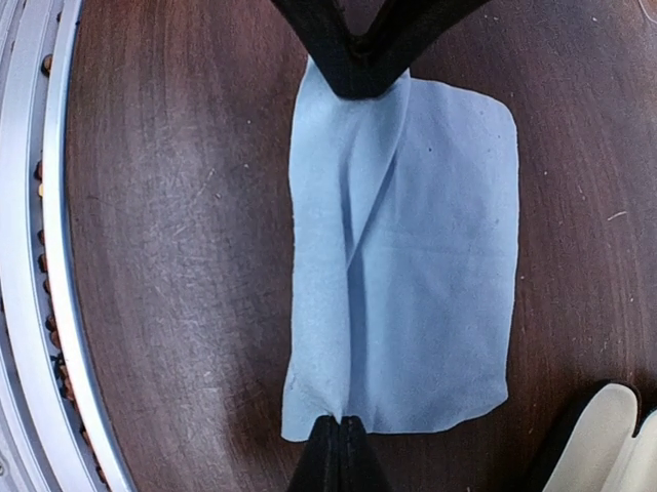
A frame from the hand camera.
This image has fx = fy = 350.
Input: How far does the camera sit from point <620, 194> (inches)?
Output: 5.4 in.
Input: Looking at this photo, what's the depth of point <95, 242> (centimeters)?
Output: 10.5 cm.
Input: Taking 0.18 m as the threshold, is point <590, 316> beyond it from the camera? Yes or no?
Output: No.
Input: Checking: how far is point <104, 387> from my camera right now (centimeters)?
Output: 10.2 cm.
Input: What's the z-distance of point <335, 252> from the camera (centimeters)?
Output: 11.1 cm.
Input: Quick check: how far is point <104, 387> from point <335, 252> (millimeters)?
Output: 100 mm.
